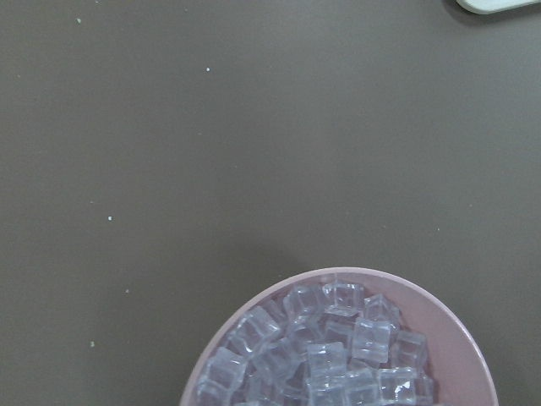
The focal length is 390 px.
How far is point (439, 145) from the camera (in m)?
0.373
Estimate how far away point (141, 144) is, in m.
0.330
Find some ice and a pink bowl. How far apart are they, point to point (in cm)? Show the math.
Ice: pixel (370, 334), depth ≈ 27.9 cm
Pink bowl: pixel (459, 370), depth ≈ 28.1 cm
Gap in the image plane ≈ 6.9 cm
Depth gap = 28.1 - 27.9 = 0.2 cm
Distance = √(gap in the image plane² + depth gap²) = √(6.9² + 0.2²) = 6.9 cm
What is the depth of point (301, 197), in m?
0.345
